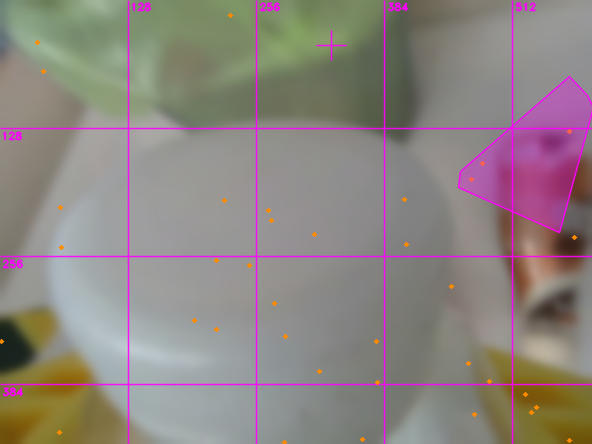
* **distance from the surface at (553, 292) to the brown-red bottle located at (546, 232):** 4.1cm
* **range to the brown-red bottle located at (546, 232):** 24.8cm
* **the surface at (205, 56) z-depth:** 17.6cm
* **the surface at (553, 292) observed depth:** 24.6cm
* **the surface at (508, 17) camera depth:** 37.9cm
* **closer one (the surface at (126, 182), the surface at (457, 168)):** the surface at (126, 182)
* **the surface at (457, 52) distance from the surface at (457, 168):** 14.2cm
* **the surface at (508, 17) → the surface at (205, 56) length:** 36.3cm
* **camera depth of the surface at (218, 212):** 6.4cm
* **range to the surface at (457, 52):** 39.0cm
